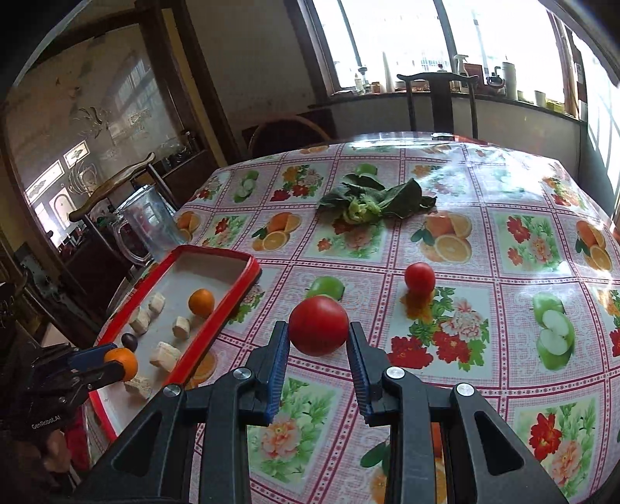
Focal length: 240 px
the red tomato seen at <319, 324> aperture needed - 3.1 cm
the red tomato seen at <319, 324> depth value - 10.8 cm
